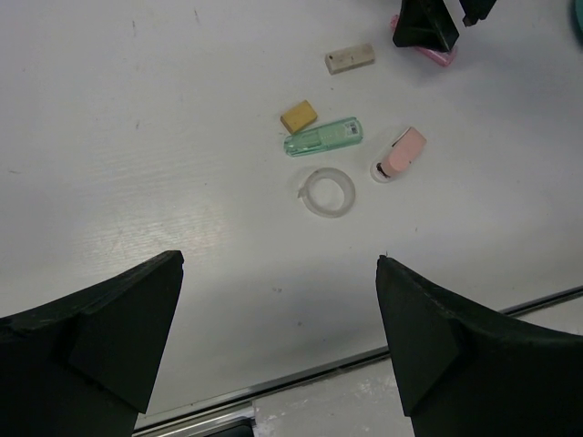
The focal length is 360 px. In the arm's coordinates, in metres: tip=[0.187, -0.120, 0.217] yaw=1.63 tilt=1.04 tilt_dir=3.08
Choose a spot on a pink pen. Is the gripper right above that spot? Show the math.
Pink pen: at (446, 58)
Where the gripper would land: (244, 268)
Gap right in the picture ≈ 0.224 m
Gap up in the picture ≈ 0.241 m
Picture right, in the arm's axes = (cos(yaw), sin(yaw)) = (cos(1.63), sin(1.63)) = (-0.059, 0.998)
Picture up, in the arm's axes = (-sin(yaw), cos(yaw)) = (-0.998, -0.059)
Move = gap right · picture right + gap up · picture up = 0.224 · (-0.059, 0.998) + 0.241 · (-0.998, -0.059) = (-0.254, 0.209) m
Target = tip + move = (0.187, -0.120) + (-0.254, 0.209) = (-0.067, 0.089) m
Length of the move = √((-0.254)² + 0.209²) = 0.329 m
Lined up (within 0.02 m)? 0.329 ≥ 0.02, so no
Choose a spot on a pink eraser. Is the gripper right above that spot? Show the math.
Pink eraser: at (410, 146)
Where the gripper would land: (244, 268)
Gap right in the picture ≈ 0.161 m
Gap up in the picture ≈ 0.124 m
Picture right, in the arm's axes = (cos(yaw), sin(yaw)) = (cos(1.63), sin(1.63)) = (-0.059, 0.998)
Picture up, in the arm's axes = (-sin(yaw), cos(yaw)) = (-0.998, -0.059)
Move = gap right · picture right + gap up · picture up = 0.161 · (-0.059, 0.998) + 0.124 · (-0.998, -0.059) = (-0.133, 0.153) m
Target = tip + move = (0.187, -0.120) + (-0.133, 0.153) = (0.054, 0.033) m
Length of the move = √((-0.133)² + 0.153²) = 0.203 m
Lined up (within 0.02 m)? 0.203 ≥ 0.02, so no
